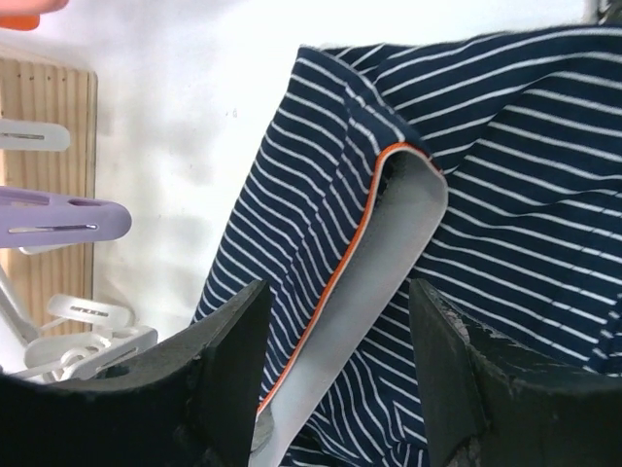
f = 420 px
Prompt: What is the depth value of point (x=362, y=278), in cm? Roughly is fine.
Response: 16 centimetres

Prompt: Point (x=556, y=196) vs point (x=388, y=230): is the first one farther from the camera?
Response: Nope

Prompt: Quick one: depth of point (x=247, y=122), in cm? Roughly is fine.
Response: 20 centimetres

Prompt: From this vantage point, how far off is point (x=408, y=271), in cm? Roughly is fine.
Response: 15 centimetres

